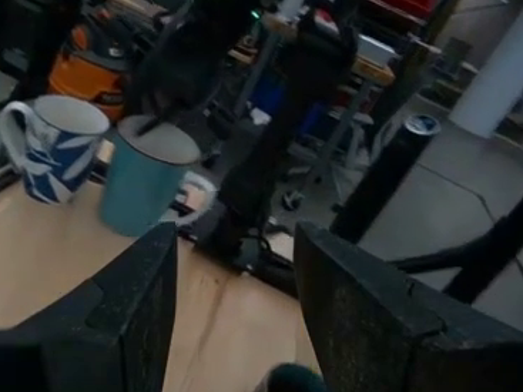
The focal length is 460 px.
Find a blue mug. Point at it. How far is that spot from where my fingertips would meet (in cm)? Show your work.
Where the fingertips would meet: at (243, 247), depth ≈ 11.0 cm
Blue mug: at (50, 150), depth ≈ 48.7 cm
Ahead = object depth - fingertip depth = 48.7 - 11.0 = 37.7 cm
Right of the fingertips ≈ -16.9 cm
Down from the fingertips ≈ -3.6 cm
Total distance = sqrt(ahead^2 + right^2 + down^2) = sqrt(37.7^2 + (-16.9)^2 + (-3.6)^2) = 41.5 cm
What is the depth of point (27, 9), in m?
2.800
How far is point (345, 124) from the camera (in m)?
2.867
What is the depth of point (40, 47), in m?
2.884
